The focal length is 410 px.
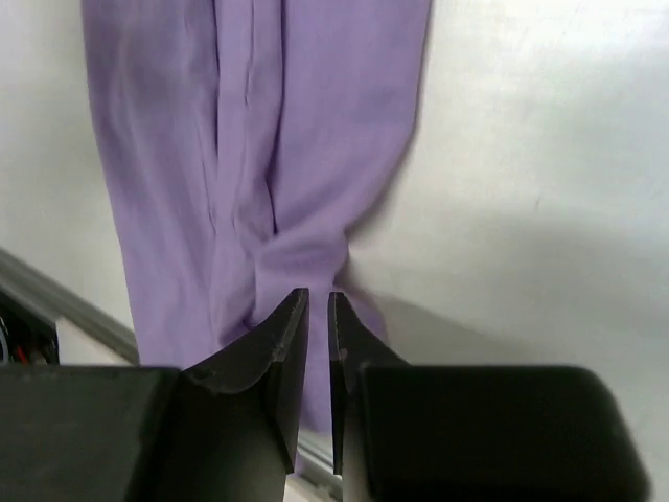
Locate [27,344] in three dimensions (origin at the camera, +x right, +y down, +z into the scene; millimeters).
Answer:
(-318, 90, 419)

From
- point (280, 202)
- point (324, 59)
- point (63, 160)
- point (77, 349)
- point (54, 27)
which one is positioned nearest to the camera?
point (324, 59)

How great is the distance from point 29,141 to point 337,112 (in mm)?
292

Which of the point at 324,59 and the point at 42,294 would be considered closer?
the point at 324,59

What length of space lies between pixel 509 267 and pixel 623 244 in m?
0.037

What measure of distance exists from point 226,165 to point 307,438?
6.30 inches

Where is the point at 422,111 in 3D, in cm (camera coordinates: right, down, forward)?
(3.4, -5.7, 15.8)

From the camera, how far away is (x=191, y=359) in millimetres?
255

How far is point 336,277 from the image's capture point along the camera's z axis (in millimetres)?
198

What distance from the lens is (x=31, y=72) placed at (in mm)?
297

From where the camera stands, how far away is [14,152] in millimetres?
341

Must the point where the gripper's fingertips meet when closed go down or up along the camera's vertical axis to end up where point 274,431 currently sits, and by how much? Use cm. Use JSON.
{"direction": "down", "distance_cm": 2.0}

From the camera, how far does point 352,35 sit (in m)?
0.157

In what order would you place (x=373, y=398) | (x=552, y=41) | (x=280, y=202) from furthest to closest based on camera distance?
(x=280, y=202), (x=552, y=41), (x=373, y=398)

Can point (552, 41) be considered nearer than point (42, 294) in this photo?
Yes

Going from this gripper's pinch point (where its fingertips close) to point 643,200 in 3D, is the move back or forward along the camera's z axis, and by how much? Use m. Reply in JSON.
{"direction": "back", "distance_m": 0.020}

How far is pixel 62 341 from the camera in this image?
1.224ft

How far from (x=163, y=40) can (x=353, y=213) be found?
13.5 cm

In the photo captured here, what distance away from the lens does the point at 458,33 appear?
145 millimetres

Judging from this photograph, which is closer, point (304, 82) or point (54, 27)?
point (304, 82)

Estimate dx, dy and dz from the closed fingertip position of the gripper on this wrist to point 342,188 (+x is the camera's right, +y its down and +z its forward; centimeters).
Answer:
(0.9, -4.5, 2.2)

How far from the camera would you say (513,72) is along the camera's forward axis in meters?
0.139

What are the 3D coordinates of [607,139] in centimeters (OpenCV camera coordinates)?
(8.8, -3.8, 13.0)

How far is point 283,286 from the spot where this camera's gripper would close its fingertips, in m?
0.040

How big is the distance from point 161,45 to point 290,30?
3.08 inches

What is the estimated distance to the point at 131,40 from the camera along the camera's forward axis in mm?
215

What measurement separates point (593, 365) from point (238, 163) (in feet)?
0.542
